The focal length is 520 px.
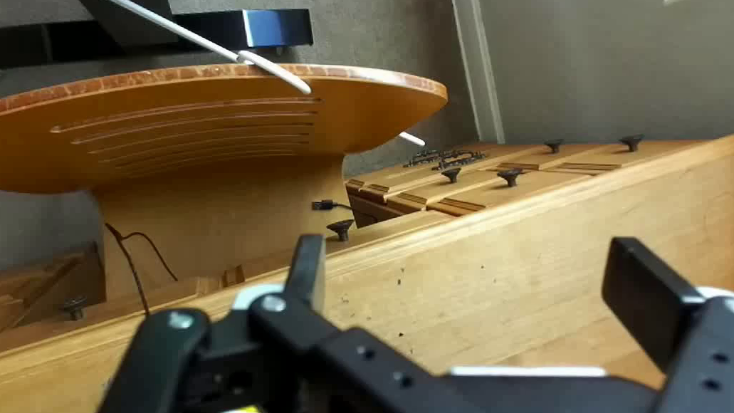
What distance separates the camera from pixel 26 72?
1043mm

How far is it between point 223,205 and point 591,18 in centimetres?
64.4

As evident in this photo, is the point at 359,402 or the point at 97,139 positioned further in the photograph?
the point at 97,139

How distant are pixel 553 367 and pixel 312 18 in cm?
97.5

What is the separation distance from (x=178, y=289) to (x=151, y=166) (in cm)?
18.4

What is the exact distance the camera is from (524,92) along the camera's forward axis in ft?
3.481

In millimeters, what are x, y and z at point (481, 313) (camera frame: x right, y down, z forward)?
(112, 105, 513)

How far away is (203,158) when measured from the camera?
61.3 cm

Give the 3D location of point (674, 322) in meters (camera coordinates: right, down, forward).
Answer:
(0.073, 0.028, 0.126)

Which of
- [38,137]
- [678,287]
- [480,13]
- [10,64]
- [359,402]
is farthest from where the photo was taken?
[480,13]

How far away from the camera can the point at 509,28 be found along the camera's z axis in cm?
106.5

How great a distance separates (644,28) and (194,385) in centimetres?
82.1

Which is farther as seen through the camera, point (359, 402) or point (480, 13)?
point (480, 13)

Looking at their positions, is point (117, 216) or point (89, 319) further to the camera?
point (117, 216)

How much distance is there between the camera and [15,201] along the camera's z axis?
1047 millimetres

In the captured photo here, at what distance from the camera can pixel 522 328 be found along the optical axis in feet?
1.732

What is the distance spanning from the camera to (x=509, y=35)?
42.12 inches

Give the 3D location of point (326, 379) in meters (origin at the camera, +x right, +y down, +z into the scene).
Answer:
(-0.007, 0.030, 0.090)

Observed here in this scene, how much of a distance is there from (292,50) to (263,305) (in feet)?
3.881

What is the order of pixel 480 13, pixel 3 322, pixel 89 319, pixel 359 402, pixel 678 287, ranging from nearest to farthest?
1. pixel 359 402
2. pixel 678 287
3. pixel 89 319
4. pixel 3 322
5. pixel 480 13

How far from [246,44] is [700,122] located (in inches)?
33.94

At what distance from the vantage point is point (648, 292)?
5.34 inches

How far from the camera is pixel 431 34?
1.314 metres
